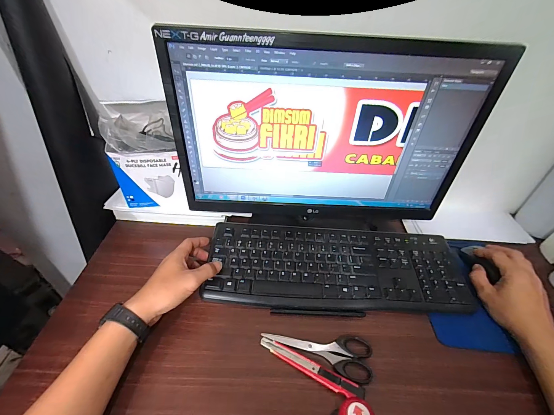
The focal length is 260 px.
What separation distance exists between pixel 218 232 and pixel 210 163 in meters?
0.14

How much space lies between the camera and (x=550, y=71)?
462 mm

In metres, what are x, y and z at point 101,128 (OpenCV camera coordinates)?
(-0.267, -0.120, 0.393)

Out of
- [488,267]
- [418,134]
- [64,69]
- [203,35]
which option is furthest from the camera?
[488,267]

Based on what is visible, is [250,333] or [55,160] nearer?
[250,333]

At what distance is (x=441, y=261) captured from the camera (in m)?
0.46

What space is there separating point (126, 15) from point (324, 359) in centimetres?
57.2

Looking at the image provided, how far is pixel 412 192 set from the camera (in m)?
0.43

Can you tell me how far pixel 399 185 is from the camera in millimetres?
427

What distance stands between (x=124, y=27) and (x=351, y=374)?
59.6 centimetres

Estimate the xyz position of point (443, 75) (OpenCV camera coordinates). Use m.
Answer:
(0.207, -0.165, 0.323)

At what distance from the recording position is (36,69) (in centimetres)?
38.5

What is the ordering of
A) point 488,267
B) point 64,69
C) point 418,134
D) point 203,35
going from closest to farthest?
point 203,35 → point 418,134 → point 64,69 → point 488,267

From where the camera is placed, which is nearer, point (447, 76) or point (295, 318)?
point (447, 76)

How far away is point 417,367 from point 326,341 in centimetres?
13.0

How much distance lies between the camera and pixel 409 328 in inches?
15.50

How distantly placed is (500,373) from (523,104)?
49.3cm

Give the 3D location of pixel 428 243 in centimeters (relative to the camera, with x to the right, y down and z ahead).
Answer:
(28.5, 6.9, 48.8)

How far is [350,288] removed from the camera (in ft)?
1.38

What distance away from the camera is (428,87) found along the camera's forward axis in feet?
1.09

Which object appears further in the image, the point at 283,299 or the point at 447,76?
the point at 283,299

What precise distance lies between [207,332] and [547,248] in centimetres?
66.9

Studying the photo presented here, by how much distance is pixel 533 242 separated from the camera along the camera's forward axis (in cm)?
53.2
